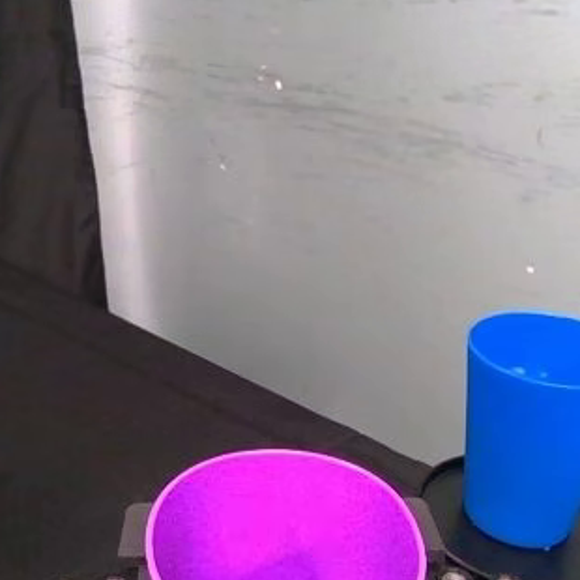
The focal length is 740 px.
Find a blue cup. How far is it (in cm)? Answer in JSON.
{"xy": [528, 418], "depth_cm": 26.9}
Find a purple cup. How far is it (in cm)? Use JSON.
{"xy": [287, 558], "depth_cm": 16.6}
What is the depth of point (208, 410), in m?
0.560
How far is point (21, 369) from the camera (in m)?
0.613
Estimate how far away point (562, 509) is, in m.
0.288
